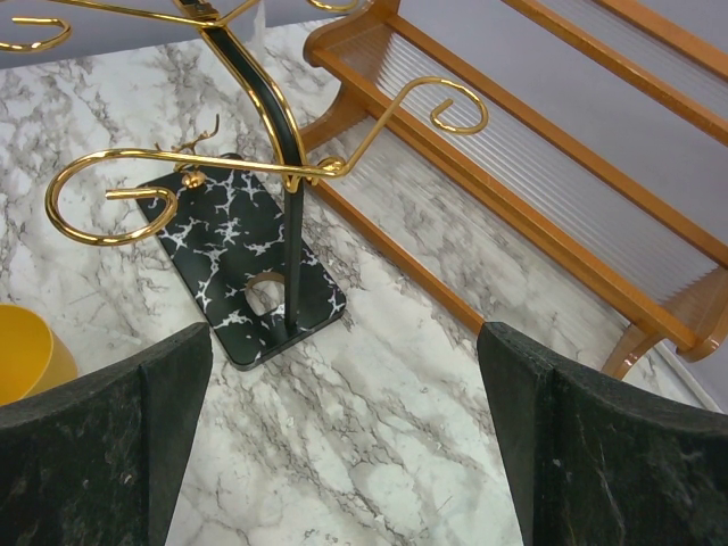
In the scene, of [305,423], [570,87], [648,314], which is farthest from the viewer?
[570,87]

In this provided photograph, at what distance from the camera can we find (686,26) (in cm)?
43.9

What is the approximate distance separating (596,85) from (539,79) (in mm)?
64

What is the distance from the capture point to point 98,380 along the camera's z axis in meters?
0.095

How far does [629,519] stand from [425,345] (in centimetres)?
44.2

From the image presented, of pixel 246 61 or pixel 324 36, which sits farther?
pixel 324 36

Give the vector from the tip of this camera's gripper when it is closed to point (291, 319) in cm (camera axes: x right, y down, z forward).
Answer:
(-6.8, 2.6, 30.4)

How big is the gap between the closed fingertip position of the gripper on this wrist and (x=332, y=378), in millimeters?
337

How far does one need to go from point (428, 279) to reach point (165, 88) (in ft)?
1.543

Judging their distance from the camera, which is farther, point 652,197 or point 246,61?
point 652,197

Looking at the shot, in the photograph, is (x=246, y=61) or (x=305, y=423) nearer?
(x=246, y=61)

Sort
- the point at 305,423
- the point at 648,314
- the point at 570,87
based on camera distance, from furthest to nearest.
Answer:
the point at 570,87 → the point at 305,423 → the point at 648,314

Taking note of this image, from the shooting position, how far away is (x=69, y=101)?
60.0 cm

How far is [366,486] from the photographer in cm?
42.5

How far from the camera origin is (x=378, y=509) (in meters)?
0.417

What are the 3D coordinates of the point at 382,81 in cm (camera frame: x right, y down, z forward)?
(1.9, -22.0, 50.7)

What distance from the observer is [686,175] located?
45.4 cm

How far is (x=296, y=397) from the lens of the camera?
0.456 meters

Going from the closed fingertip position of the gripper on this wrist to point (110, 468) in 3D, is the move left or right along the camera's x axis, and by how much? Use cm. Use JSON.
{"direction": "left", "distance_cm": 4.4}

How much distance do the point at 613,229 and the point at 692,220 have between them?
0.078 m

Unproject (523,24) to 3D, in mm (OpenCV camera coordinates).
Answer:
(166, -264, 466)

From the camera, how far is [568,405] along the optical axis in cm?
8.8

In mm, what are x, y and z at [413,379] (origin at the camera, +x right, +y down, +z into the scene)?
(51, 113, 487)

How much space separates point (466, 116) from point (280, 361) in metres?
0.337

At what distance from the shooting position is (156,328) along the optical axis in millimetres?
466

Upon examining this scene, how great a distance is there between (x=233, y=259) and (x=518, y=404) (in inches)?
16.99

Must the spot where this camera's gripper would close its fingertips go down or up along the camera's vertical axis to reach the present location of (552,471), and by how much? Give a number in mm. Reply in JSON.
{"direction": "down", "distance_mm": 24}
